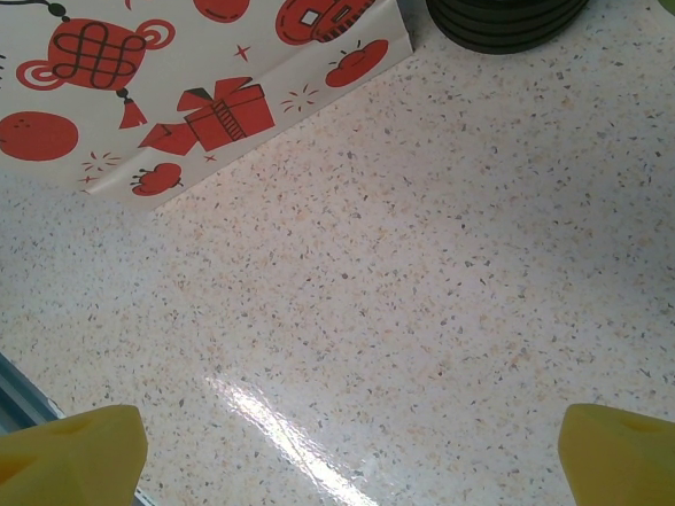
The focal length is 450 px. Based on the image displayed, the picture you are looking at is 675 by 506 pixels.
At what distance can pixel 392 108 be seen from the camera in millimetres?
272

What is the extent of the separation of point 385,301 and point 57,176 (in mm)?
192

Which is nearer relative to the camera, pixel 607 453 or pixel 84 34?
pixel 607 453

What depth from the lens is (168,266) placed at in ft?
1.017

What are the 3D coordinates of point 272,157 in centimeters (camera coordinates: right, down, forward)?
(-4.2, -6.2, 29.5)

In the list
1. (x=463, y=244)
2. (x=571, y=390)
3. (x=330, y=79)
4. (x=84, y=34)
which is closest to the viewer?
(x=84, y=34)

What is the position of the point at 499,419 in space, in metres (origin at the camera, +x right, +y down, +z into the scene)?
(0.083, 0.085, 0.226)

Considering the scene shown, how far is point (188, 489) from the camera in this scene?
0.279m

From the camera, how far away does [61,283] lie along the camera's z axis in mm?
341

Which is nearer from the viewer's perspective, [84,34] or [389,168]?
[84,34]

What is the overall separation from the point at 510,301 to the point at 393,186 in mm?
92

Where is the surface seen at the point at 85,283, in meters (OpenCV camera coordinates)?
(-0.187, 0.023, 0.333)

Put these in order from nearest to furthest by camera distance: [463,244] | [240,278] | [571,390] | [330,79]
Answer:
[571,390], [463,244], [330,79], [240,278]

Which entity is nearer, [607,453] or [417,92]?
[607,453]

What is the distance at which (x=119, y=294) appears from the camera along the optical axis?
321 mm

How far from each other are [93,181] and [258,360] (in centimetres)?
14.4

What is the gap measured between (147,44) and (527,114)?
0.193 m

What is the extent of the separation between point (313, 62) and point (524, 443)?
0.749 feet

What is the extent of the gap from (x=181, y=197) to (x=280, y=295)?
105mm

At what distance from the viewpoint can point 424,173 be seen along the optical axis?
0.259m

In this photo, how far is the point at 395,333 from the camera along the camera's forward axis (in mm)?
251

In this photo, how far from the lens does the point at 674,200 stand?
0.705 ft

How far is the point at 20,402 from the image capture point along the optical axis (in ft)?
1.106
